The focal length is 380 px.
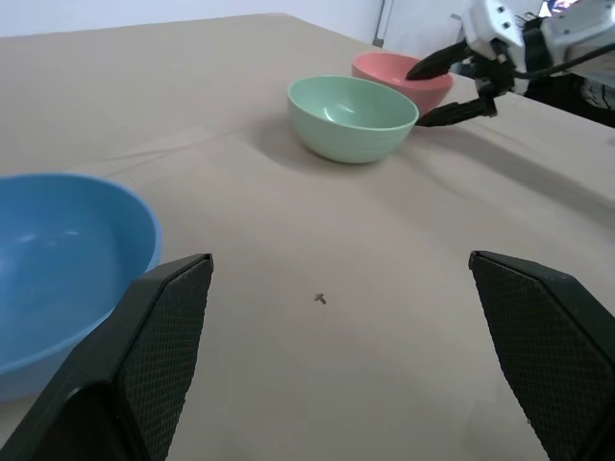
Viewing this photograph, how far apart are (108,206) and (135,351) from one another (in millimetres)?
208

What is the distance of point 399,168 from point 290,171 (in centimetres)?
11.7

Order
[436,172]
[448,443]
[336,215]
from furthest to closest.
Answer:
[436,172], [336,215], [448,443]

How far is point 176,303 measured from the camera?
3.03 inches

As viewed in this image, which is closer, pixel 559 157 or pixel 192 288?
pixel 192 288

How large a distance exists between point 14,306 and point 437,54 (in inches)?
18.23

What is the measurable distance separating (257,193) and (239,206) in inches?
0.98

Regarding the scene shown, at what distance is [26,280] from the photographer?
0.225 metres

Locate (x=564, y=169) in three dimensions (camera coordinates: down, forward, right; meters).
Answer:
(-0.076, 0.455, 0.311)

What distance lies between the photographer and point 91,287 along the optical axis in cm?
23.0

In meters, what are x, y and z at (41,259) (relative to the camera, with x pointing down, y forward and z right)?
(0.018, 0.234, -0.166)

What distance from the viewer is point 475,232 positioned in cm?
33.2

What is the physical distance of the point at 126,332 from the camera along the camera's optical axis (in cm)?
6.3

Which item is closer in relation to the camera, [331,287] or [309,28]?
[331,287]

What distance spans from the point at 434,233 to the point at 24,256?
298mm

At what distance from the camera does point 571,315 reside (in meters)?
0.066

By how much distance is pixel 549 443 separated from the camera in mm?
70

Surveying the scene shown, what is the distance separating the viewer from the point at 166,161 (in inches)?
14.09

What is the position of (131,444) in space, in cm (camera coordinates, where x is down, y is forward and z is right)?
(3.5, 6.1, -2.9)

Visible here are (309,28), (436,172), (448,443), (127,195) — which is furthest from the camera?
(309,28)

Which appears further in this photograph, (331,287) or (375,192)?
(375,192)

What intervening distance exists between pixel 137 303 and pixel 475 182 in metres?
0.397

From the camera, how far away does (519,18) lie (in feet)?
1.245
